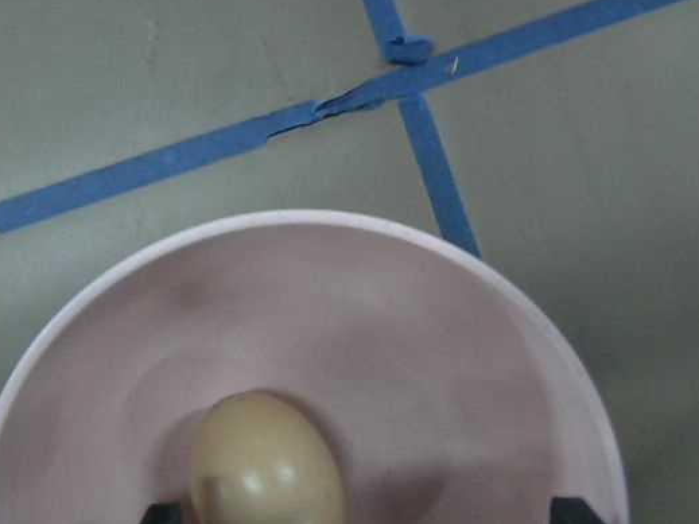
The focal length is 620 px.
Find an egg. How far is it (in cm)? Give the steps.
Location: (265, 481)
Edges: (199, 523), (333, 456)
Size in pixels = √((333 - 199)² + (523 - 456)²) = 150 px
Real size ≈ 4.2 cm
Depth = focal length · real size / size in pixels = 620 · 4.2 / 150 = 17.4 cm
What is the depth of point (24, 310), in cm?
20.3
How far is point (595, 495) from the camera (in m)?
0.15
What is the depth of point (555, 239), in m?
0.21
